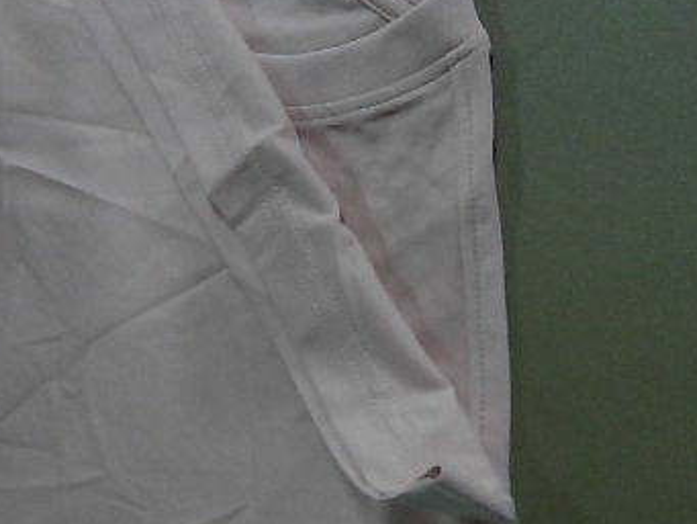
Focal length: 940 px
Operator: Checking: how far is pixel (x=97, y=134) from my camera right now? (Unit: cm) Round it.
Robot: 32 centimetres
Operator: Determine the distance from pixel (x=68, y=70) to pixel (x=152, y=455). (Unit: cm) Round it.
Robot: 13 centimetres
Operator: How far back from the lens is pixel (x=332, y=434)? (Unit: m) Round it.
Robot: 0.28 metres
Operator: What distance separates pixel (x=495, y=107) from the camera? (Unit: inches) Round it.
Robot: 10 inches
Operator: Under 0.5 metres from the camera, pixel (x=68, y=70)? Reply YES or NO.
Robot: YES
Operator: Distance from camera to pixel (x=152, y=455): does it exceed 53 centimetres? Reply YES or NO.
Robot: NO
